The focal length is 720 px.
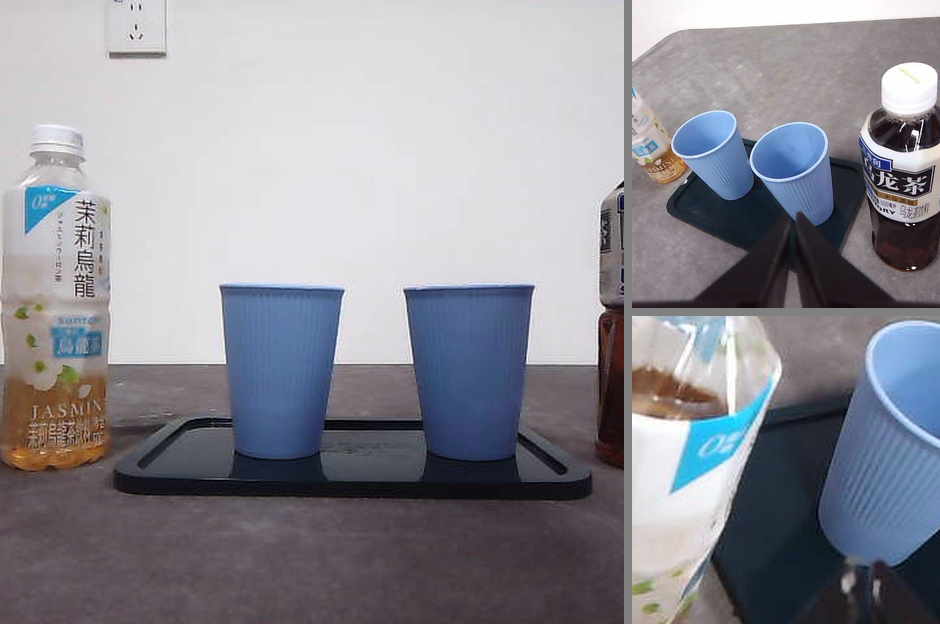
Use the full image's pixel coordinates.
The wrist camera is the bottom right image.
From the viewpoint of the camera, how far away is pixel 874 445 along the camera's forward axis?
309mm

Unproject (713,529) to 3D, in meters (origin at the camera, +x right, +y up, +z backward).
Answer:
(-0.022, -0.018, -0.229)

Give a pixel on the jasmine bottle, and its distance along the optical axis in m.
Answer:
[637, 442], 0.179 m

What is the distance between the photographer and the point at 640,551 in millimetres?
216

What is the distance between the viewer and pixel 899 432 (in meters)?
0.293

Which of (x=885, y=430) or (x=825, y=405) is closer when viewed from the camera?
(x=885, y=430)

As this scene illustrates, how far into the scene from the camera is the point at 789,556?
36.5cm

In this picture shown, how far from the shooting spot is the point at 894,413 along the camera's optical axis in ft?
0.950

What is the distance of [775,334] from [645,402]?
0.308 m

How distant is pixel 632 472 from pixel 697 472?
0.016m

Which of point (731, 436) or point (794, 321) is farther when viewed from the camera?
point (794, 321)

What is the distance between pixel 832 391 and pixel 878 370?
0.125m

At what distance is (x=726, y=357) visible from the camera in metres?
0.179

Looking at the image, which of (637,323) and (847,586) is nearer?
(847,586)

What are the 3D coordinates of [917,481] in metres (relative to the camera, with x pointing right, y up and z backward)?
(0.056, -0.005, -0.307)

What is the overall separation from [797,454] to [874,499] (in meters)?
0.090

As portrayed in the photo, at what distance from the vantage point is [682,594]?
0.833 feet

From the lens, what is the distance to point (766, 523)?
37.4 cm
